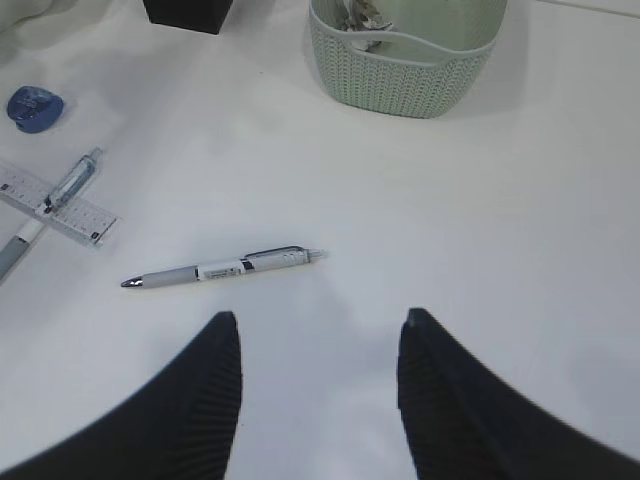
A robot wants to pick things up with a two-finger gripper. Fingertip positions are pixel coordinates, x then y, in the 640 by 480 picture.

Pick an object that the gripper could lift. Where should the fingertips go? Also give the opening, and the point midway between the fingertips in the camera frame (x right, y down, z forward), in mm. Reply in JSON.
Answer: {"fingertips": [[2, 130], [71, 93]], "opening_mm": 65, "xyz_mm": [-250, -96, 436]}

